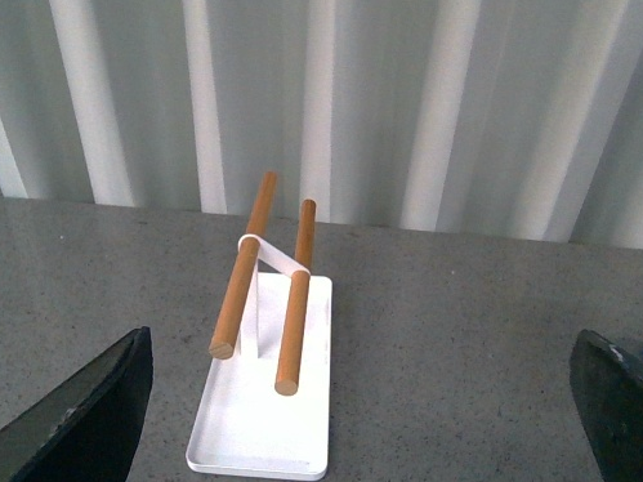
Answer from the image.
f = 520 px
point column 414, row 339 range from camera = 52 centimeters
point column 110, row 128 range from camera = 65 centimeters
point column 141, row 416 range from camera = 9 centimeters
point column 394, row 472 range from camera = 39 centimeters
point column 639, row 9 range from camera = 54 centimeters
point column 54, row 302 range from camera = 54 centimeters
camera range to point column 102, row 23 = 59 centimeters
